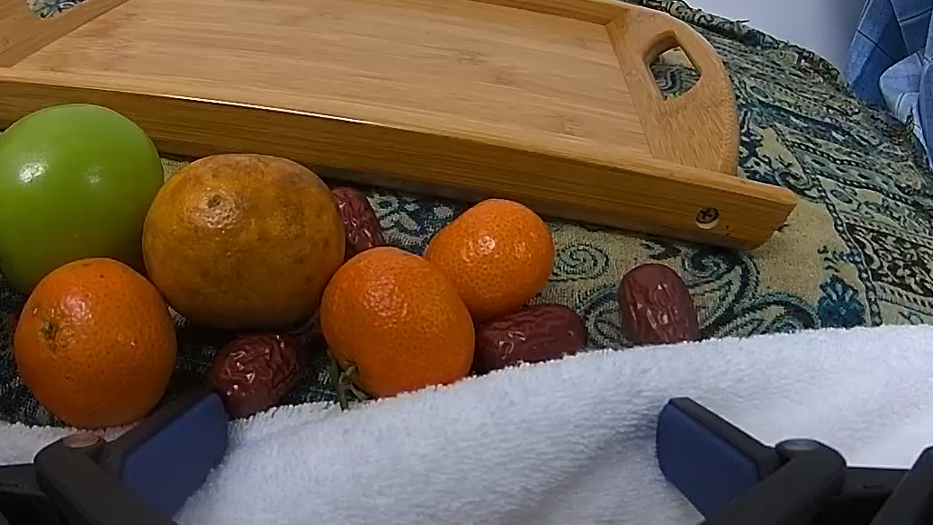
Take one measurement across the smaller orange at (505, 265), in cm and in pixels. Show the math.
Physical size ≈ 3.0 cm
Opposite edges: (464, 212), (530, 298)
Size in the image = √((530 − 464)² + (298 − 212)²) = 108 px
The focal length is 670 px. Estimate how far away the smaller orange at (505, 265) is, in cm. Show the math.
Depth = focal length × physical size ÷ size in the image = 670 × 3.0 ÷ 108 = 18.6 cm
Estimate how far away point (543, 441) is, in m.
0.14
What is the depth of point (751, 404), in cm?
15.2
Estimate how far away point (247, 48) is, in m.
0.31
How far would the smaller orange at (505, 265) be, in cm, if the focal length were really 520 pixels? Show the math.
Depth = focal length × physical size ÷ size in the image = 520 × 3.0 ÷ 108 = 14.4 cm
